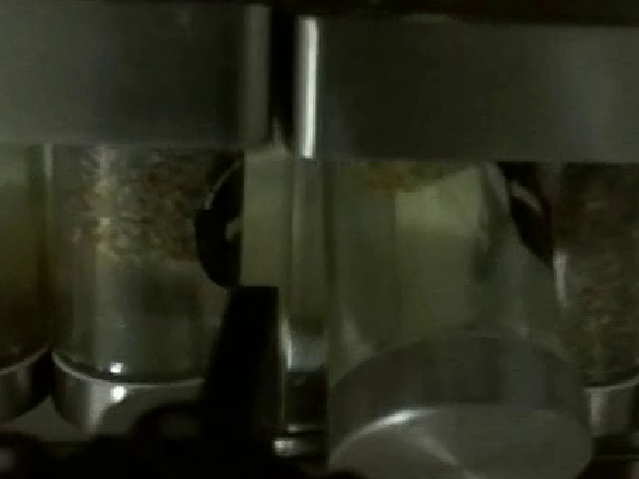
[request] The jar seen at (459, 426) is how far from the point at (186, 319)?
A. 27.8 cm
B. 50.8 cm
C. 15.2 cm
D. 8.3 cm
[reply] D. 8.3 cm
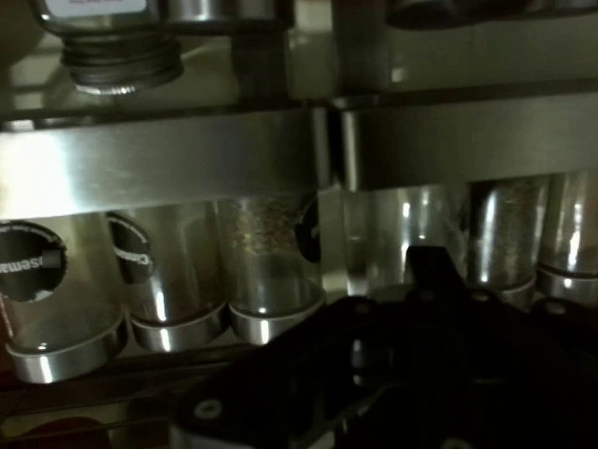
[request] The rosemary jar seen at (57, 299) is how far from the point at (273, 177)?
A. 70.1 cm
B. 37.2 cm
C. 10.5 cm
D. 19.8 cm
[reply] C. 10.5 cm
